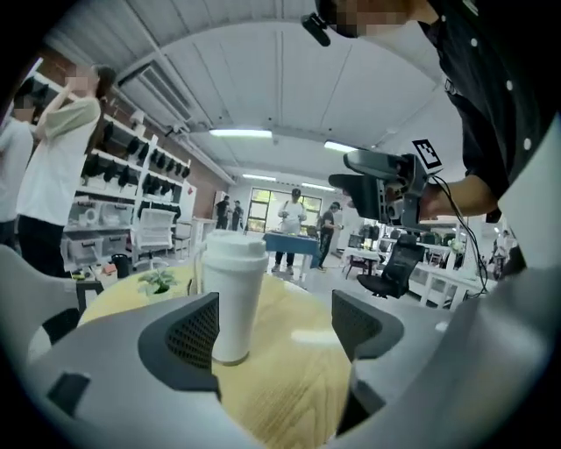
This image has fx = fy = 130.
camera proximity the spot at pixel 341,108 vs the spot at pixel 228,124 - The spot at pixel 341,108
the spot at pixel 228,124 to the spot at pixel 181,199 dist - 191 cm
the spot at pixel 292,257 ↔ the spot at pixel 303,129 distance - 266 cm
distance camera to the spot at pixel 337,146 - 216 cm
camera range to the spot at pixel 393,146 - 203 cm
